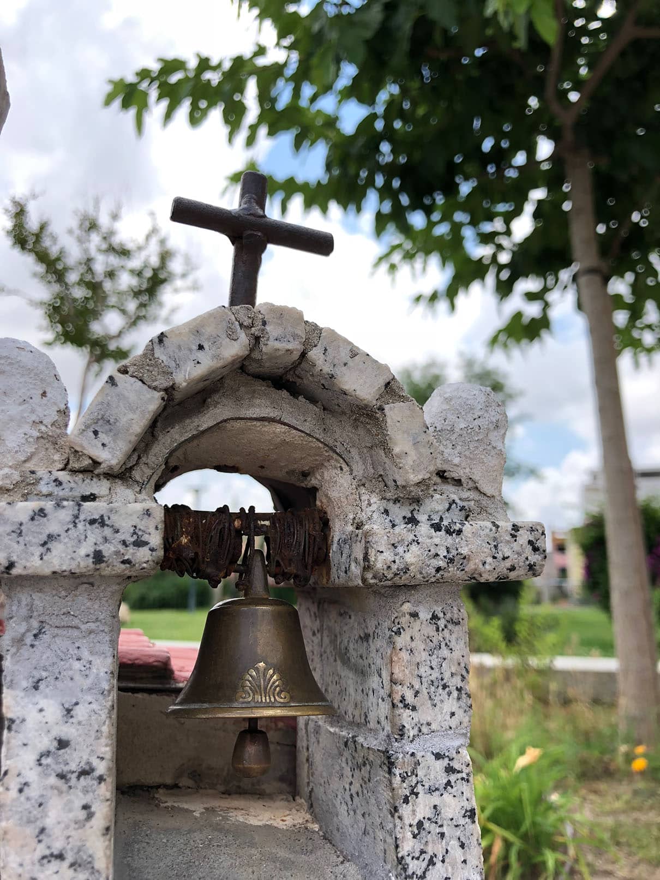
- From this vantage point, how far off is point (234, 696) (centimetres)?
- 45.2 centimetres, roughly.
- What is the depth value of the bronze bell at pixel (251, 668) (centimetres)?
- Roughly 46.0 centimetres from the viewpoint.
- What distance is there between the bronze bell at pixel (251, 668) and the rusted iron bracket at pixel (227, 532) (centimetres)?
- Somewhere around 5.8 centimetres.
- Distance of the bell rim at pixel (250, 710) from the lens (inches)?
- Roughly 17.5 inches from the viewpoint.
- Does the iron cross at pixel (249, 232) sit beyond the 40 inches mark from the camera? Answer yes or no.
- No
